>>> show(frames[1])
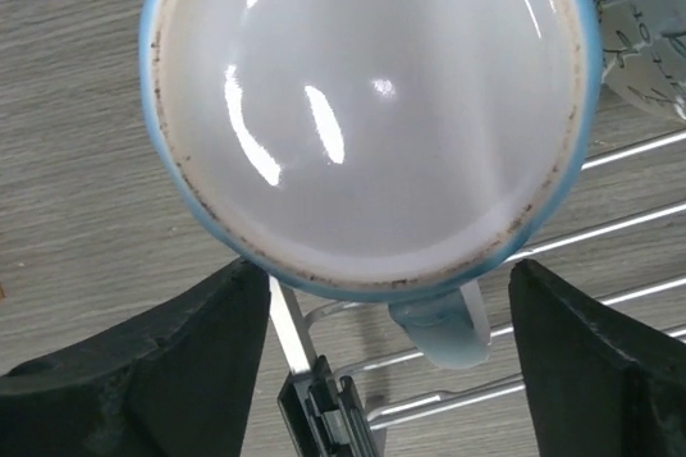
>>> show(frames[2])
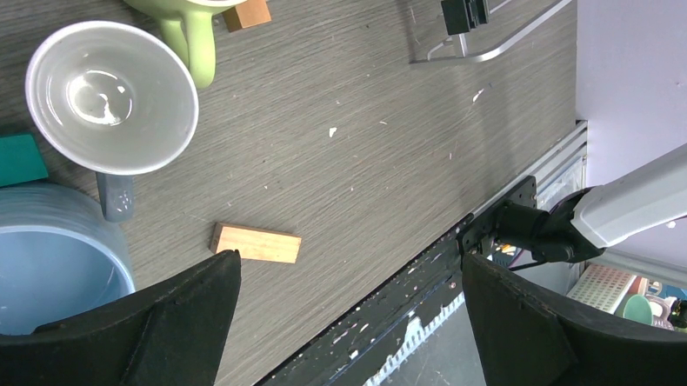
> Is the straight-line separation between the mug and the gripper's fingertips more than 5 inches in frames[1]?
no
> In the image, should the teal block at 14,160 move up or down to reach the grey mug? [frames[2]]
up
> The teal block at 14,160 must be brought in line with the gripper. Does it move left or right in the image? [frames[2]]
right
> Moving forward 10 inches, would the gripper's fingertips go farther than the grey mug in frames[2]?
yes
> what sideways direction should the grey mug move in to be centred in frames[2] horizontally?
right
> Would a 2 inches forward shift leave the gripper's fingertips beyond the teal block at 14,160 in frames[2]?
no
